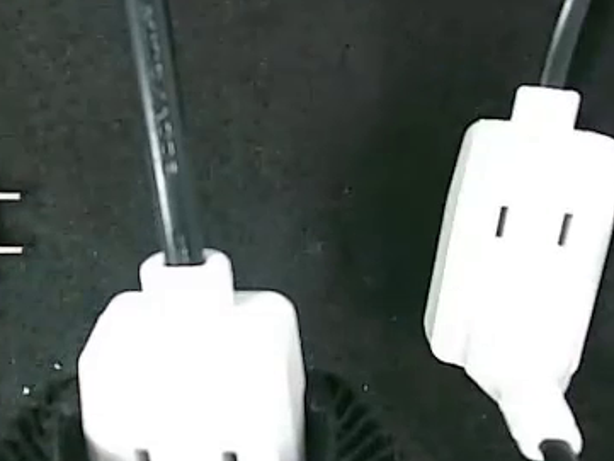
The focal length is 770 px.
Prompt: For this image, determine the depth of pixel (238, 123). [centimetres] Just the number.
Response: 16.5

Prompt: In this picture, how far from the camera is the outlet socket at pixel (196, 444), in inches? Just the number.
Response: 4.4

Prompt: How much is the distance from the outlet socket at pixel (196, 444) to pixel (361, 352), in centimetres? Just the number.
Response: 6.9

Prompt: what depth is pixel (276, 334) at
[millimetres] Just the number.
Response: 113

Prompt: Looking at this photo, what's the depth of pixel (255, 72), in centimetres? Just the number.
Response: 16.2

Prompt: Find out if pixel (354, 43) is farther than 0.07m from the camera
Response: Yep.

